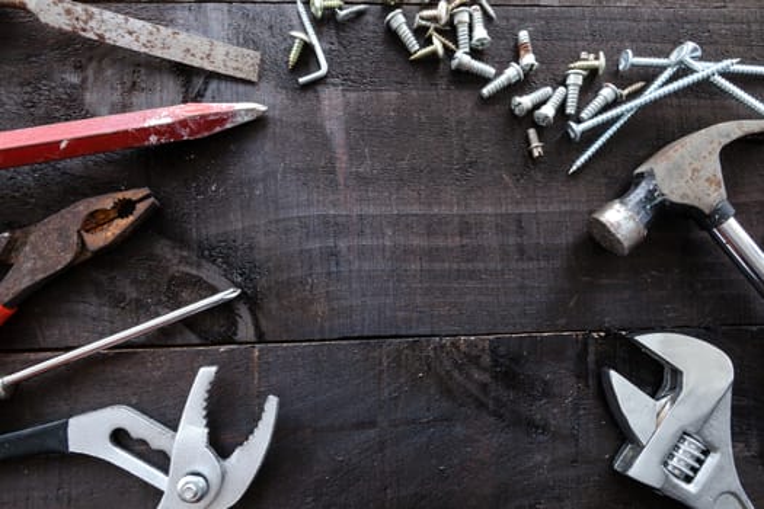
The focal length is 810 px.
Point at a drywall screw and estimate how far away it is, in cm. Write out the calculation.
Pixel: (648, 98)
Edges: (568, 134), (738, 58)
Size in the image = sqrt((738 - 568)^2 + (134 - 58)^2) = 186 px
Real size: about 8.7 cm
Depth = focal length * real size / size in the image = 810 * 8.7 / 186 = 37.9 cm
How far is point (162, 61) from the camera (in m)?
0.379
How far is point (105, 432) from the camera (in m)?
0.352
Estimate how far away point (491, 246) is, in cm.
38.2
